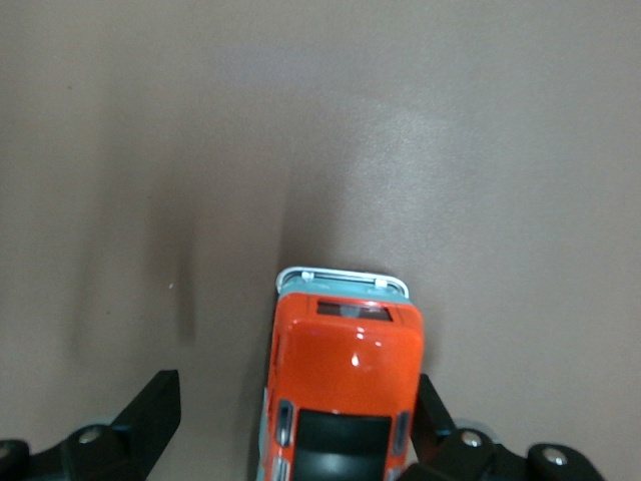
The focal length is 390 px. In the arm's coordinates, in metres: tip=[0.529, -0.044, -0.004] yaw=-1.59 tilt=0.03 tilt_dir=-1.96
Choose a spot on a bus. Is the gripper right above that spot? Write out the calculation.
Bus: at (343, 401)
Going straight down, the gripper lands at: (297, 383)
Error right in the image: about 0.015 m
Error up in the image: about 0.020 m (measured in the arm's xy plane; from this camera angle, the point appears below the landing spot)
Image right, in the arm's axes = (cos(yaw), sin(yaw)) = (cos(-1.59), sin(-1.59)) = (-0.019, -1.000)
Image up, in the arm's axes = (-sin(yaw), cos(yaw)) = (1.000, -0.019)
Move = error right * image right + error up * image up = 0.015 * (-0.019, -1.000) + 0.020 * (1.000, -0.019) = (0.020, -0.015) m
New position = tip + move = (0.529, -0.044) + (0.020, -0.015) = (0.549, -0.059) m
Distance to move = sqrt(0.020^2 + (-0.015)^2) = 0.025 m
Lined up (within 0.02 m)? 0.025 >= 0.02, so no
